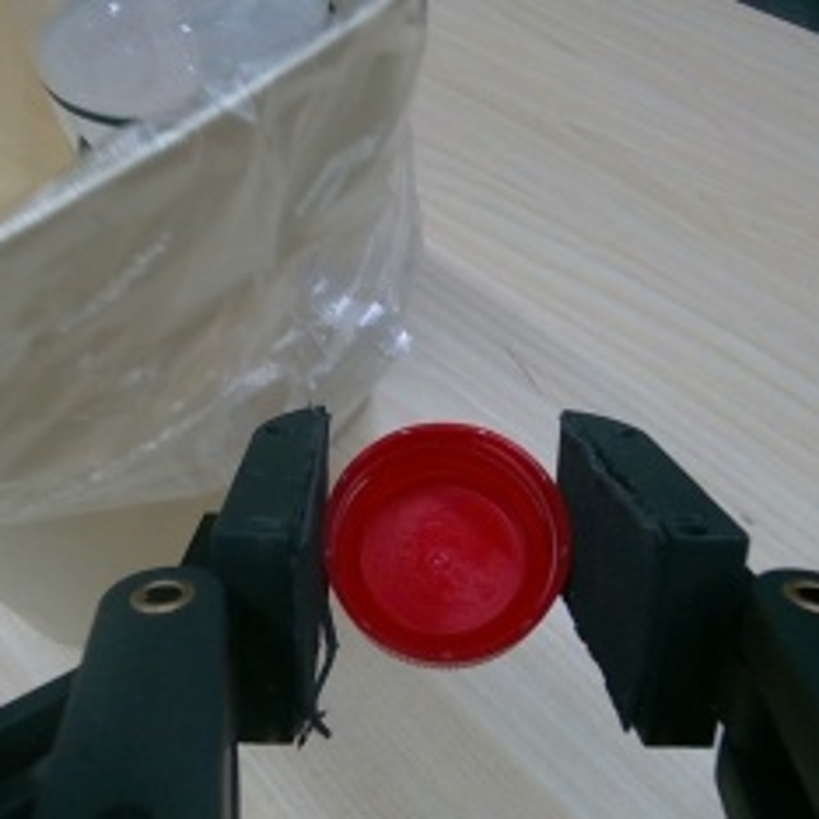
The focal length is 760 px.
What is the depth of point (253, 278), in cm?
15.8
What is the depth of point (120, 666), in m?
0.060
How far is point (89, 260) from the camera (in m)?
0.120
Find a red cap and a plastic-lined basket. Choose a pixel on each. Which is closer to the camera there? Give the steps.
Red cap: pixel (446, 544), depth ≈ 9.4 cm
Plastic-lined basket: pixel (75, 351), depth ≈ 12.9 cm
Comparison: 9.4 < 12.9
Closer: red cap
